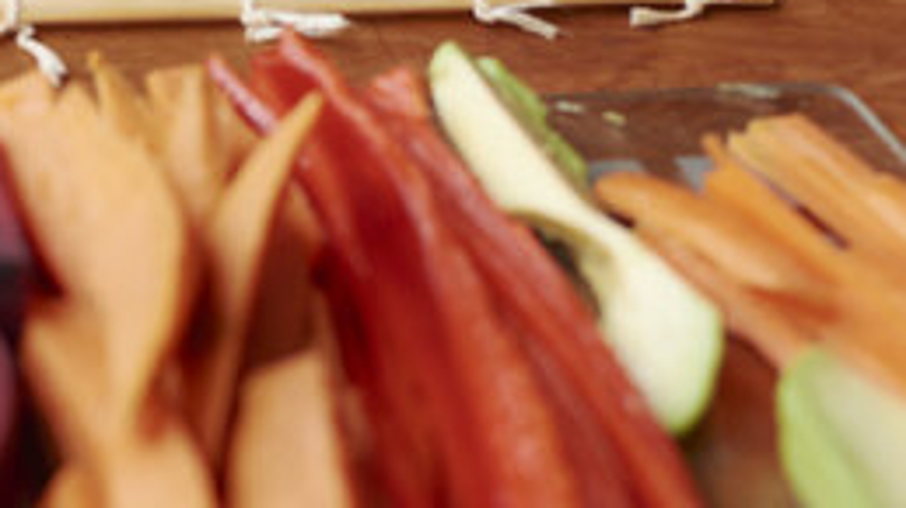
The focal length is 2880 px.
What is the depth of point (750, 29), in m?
0.685
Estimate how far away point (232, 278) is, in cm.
53.7
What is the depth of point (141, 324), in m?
0.519
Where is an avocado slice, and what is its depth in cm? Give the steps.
Location: (596, 243)
Edge pixels: (435, 50), (711, 397)
Span in pixels = sqrt((711 - 435)^2 + (397 - 50)^2) = 443 px
True span ≈ 8.7 cm
Distance = focal length * true span / span in pixels = 2880 * 8.7 / 443 = 56.6 cm
